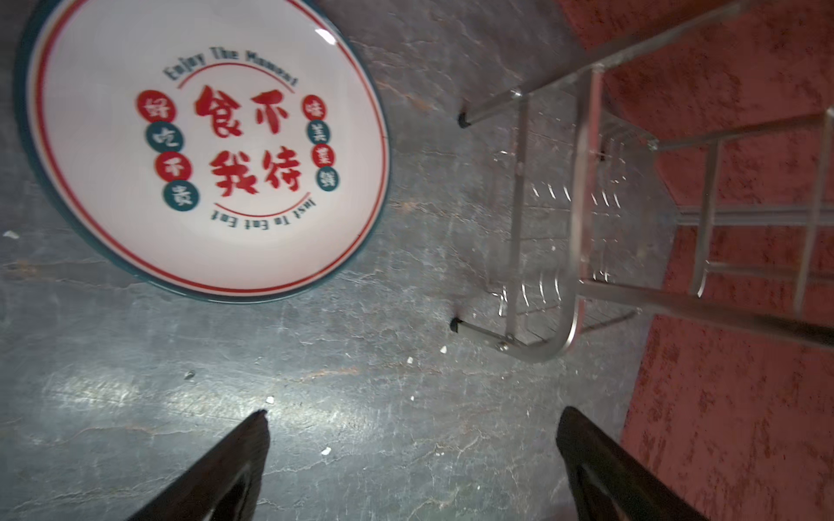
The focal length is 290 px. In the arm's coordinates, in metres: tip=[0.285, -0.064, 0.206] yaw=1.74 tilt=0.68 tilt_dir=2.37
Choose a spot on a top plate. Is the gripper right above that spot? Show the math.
Top plate: pixel (201, 120)
Going straight down, the gripper lands at: (293, 301)
Gap right in the image ≈ -0.058 m
Gap up in the image ≈ 0.126 m
Image right, in the arm's axes = (cos(yaw), sin(yaw)) = (cos(1.74), sin(1.74)) = (-0.168, 0.986)
Image up, in the arm's axes = (-sin(yaw), cos(yaw)) = (-0.986, -0.168)
Move = gap right * image right + gap up * image up = -0.058 * (-0.168, 0.986) + 0.126 * (-0.986, -0.168) = (-0.114, -0.078) m
Goal = tip + move = (0.285, -0.064) + (-0.114, -0.078) = (0.171, -0.142) m
Distance to move = sqrt((-0.114)^2 + (-0.078)^2) = 0.138 m
Lined up (within 0.02 m)? 0.138 >= 0.02, so no
